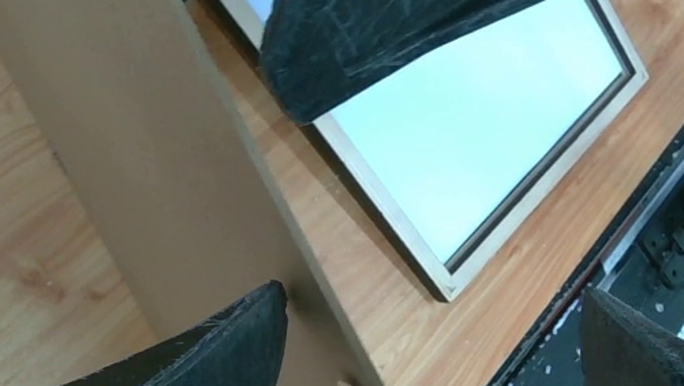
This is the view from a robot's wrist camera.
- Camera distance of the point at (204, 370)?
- 9.8 centimeters
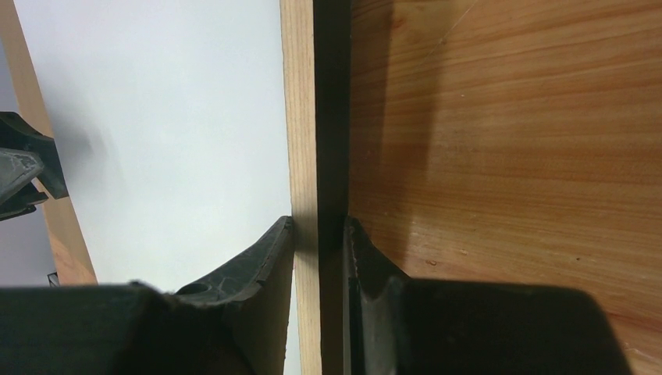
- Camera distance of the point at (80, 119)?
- 29.2 centimeters
